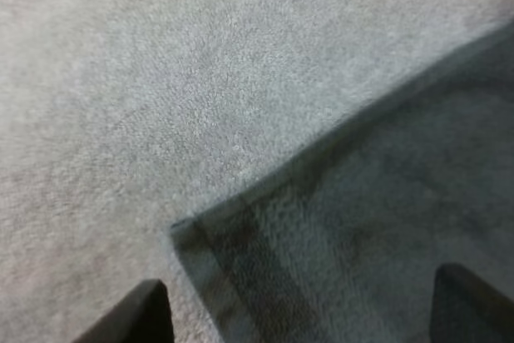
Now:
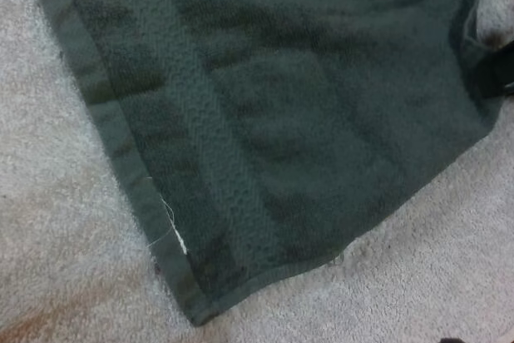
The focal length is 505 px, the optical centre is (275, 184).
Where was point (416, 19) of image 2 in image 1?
out of view
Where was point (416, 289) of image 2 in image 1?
out of view
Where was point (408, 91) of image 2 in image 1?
out of view
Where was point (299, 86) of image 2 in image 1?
out of view
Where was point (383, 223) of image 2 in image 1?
out of view
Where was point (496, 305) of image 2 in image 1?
out of view
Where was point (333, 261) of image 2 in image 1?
out of view
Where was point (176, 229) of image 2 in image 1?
out of view
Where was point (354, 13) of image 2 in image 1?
out of view
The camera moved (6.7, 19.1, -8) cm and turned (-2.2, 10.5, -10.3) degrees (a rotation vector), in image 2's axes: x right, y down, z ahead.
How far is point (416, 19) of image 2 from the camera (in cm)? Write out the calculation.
Match in image 1: out of view, so can't triangulate
Estimated depth ≈ 34.8 cm
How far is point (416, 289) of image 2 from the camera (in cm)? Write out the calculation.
Match in image 1: out of view, so can't triangulate
Estimated depth ≈ 31.0 cm
